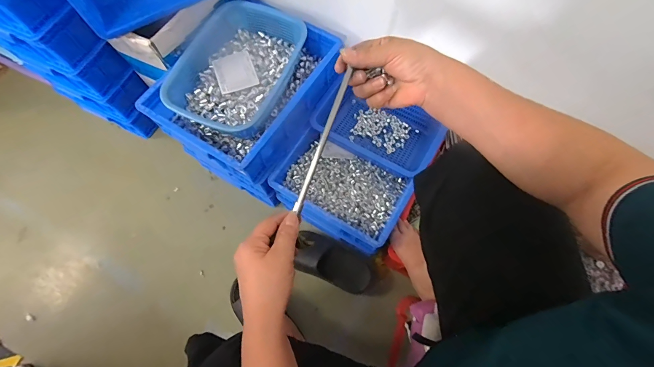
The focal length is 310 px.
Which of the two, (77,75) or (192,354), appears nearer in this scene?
(192,354)

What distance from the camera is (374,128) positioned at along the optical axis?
0.867 meters

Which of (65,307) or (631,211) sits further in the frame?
(65,307)

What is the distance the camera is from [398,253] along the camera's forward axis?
0.712 m

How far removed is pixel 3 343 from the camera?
2.596ft

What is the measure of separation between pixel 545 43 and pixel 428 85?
1.339ft

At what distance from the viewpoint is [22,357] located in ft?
2.573

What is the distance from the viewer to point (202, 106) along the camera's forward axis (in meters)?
0.739

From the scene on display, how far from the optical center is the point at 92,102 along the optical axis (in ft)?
2.880

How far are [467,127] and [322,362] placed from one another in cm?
38.8

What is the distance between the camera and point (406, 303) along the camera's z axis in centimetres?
77.8

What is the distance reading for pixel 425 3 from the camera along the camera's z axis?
0.638m

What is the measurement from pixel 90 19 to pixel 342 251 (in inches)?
29.25

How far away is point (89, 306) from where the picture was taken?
0.823 meters

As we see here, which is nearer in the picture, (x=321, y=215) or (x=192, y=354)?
(x=192, y=354)

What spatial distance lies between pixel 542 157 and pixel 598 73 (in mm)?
466

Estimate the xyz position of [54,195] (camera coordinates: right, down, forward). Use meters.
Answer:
(-0.855, 0.038, 0.986)

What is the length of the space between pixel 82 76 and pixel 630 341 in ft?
3.471

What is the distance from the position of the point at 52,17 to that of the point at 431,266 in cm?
91.3

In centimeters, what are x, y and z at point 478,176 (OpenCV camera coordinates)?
(22.1, -1.0, 45.7)

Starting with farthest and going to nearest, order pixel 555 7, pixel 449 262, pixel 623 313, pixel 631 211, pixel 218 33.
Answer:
pixel 218 33, pixel 555 7, pixel 449 262, pixel 631 211, pixel 623 313

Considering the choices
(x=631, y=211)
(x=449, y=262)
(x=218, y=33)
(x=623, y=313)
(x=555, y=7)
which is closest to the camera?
(x=623, y=313)

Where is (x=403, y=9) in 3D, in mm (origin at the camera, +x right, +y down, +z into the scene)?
(164, -373, 670)
